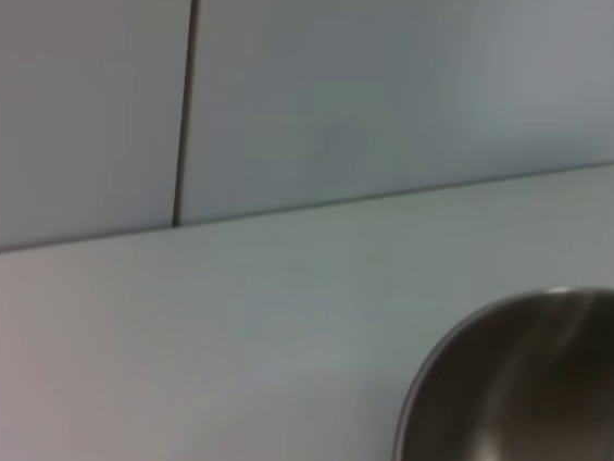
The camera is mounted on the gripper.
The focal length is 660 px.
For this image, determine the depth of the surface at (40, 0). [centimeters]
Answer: 26.3 cm.
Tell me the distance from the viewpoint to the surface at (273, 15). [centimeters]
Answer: 31.0 cm.
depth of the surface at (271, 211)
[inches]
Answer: 16.1 in.
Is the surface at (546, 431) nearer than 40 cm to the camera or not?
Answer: Yes.
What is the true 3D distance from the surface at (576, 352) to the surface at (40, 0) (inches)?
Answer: 10.4 in.
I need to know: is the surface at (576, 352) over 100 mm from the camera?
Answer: Yes.
